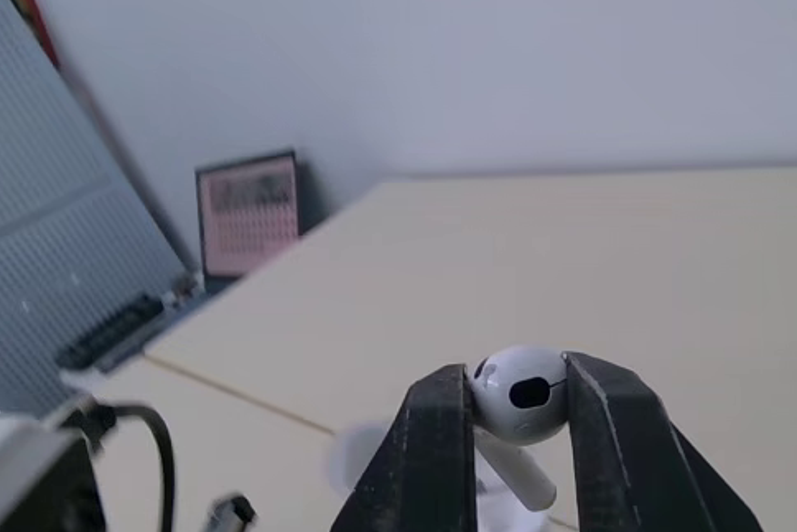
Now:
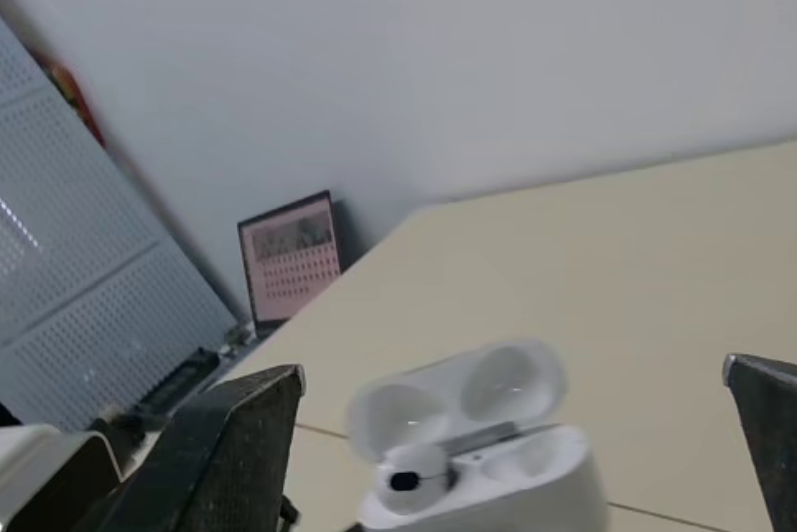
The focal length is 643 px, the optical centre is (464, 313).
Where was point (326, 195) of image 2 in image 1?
[291, 154]
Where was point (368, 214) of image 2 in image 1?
[332, 180]
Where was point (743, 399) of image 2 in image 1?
on the gripper
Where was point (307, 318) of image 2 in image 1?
[259, 281]
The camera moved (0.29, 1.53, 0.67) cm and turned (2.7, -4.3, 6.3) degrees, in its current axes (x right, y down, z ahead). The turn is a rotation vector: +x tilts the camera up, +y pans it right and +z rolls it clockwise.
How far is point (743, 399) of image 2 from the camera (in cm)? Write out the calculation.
Same point in image 1: it moves with the camera, so can't triangulate
Depth ≈ 9.8 cm
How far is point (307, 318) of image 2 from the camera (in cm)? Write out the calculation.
Same point in image 1: (259, 281)
Lens distortion: small
Corrected for the turn = (259, 281) rotated by (-2.7, 4.3, -6.3) degrees = (310, 331)
Shift in y = 331 - 318 = 13 px
Pixels from centre = 331 - 313 = 18 px
Depth = (focal length × move down - pixels from centre × move ahead) / shift = (643 × 1.53 - 18 × 0.67) / 13 = (983.79 - 12.06) / 13 = 971.73 / 13 = 74.7 cm
